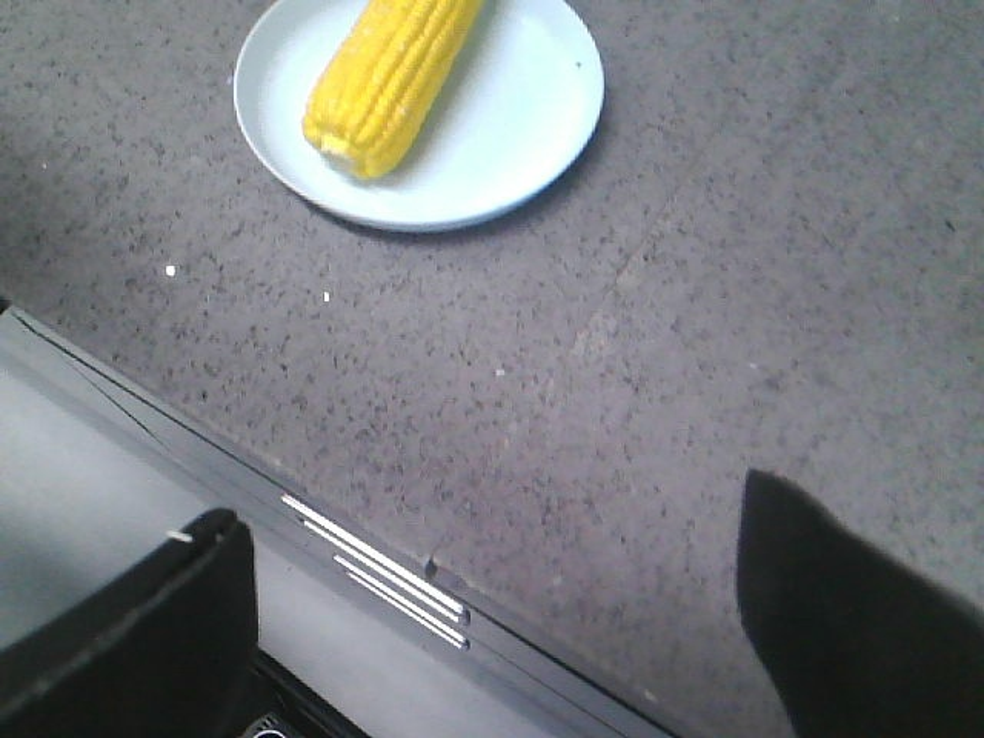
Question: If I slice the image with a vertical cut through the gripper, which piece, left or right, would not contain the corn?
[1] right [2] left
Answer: 1

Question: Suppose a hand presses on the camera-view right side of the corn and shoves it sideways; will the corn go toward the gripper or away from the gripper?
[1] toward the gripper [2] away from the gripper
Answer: 2

